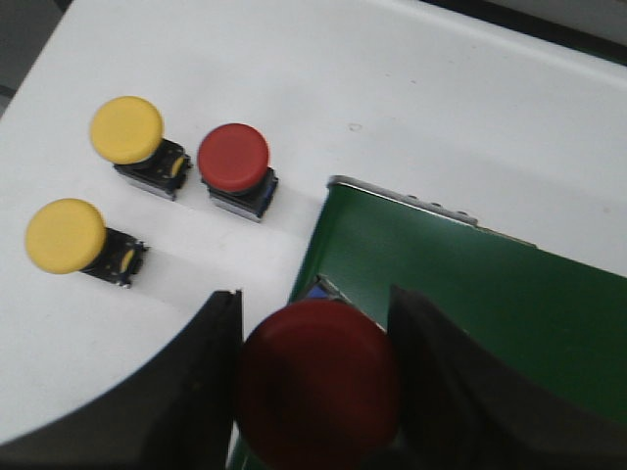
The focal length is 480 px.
### So how far away from us is the spot at column 70, row 368 in this picture, in cm?
The z-distance from the camera to the spot at column 70, row 368 is 29.2 cm.

### The spot at column 404, row 270 vs the spot at column 480, row 194, which is nearer the lens?
Between the spot at column 404, row 270 and the spot at column 480, row 194, the one more in the foreground is the spot at column 404, row 270.

### camera to the spot at column 42, row 98 distance pls
(Unit: cm)
As far as I can tell, the spot at column 42, row 98 is 33.9 cm from the camera.

### How far off is the spot at column 281, row 101 from whoever took this picture, in cm?
Relative to the camera, the spot at column 281, row 101 sits at a depth of 34.4 cm.

### In this picture, how far from the camera is the spot at column 188, row 314, in cm?
The camera is separated from the spot at column 188, row 314 by 30.2 cm.

